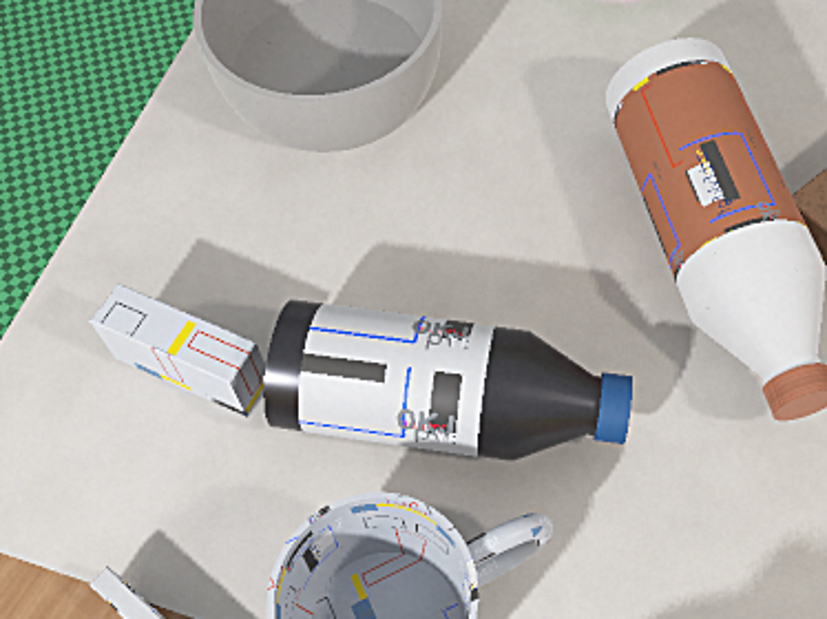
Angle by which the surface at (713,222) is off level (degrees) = 33 deg
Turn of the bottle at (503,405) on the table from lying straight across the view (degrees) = 10 deg
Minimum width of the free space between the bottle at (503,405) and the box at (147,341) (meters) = 0.01m
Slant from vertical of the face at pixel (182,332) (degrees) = 90 deg
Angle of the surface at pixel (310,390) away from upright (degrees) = 46 deg
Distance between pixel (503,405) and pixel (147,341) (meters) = 0.16m
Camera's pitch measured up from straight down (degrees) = 28 deg
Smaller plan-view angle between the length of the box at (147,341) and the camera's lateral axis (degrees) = 26 deg
